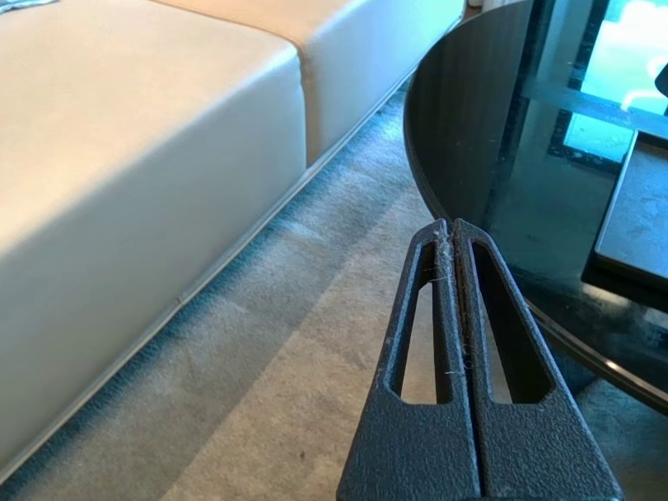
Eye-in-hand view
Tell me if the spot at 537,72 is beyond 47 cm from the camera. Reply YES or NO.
YES.

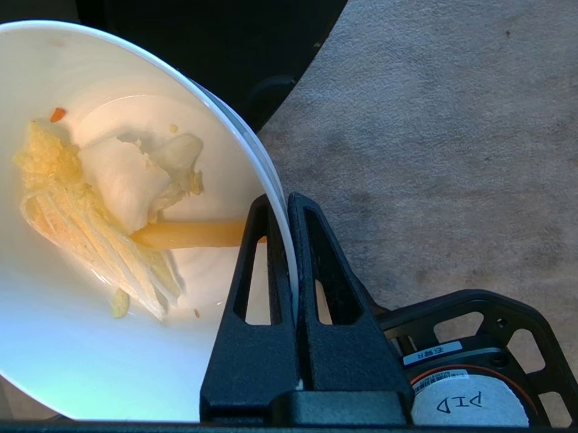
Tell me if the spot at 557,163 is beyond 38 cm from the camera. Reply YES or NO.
YES.

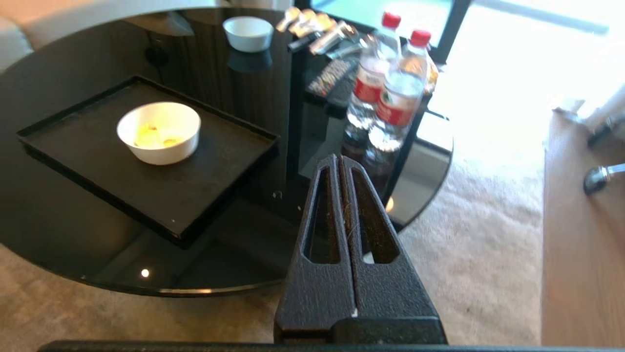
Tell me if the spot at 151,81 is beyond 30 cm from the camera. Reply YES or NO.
YES.

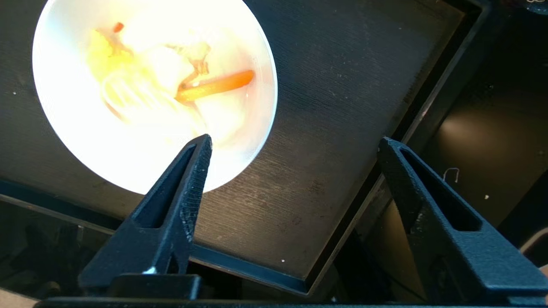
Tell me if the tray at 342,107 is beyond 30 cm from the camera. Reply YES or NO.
NO.

